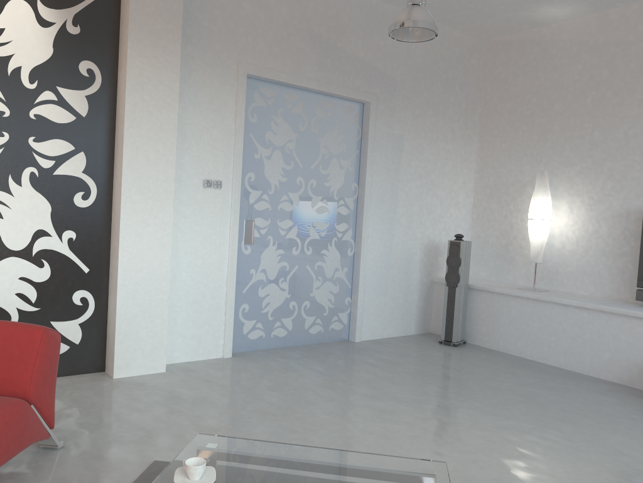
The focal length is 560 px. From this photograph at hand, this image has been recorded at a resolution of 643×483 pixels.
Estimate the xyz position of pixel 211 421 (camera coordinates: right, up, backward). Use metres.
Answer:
(-0.67, -1.10, -3.41)

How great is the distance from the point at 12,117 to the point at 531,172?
5.04 m

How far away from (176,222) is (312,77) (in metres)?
1.90

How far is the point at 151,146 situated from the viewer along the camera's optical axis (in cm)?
415

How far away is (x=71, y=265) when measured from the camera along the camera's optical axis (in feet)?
13.3

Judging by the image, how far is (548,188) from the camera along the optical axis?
18.6ft

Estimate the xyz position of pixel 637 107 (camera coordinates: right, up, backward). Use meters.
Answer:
(3.01, 1.28, -5.31)

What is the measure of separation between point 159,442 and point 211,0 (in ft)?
11.2

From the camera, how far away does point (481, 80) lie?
674 centimetres

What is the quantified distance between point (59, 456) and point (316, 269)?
3.11 meters

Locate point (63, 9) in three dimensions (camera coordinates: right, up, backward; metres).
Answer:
(-1.81, 1.62, -3.90)

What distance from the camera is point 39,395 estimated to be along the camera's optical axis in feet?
8.64

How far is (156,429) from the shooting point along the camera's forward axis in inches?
127

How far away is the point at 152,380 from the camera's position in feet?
13.5

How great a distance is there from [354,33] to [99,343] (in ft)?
12.1

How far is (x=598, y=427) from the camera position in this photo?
12.2ft

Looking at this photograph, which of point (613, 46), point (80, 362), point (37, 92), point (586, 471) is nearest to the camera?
point (586, 471)

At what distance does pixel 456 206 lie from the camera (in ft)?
21.7

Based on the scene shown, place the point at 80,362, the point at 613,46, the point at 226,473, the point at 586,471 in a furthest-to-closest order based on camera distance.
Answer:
the point at 613,46 > the point at 80,362 > the point at 586,471 > the point at 226,473

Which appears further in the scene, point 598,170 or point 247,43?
point 598,170

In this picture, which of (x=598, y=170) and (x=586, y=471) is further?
(x=598, y=170)

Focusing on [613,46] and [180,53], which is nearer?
[180,53]

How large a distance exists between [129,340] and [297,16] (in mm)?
3183
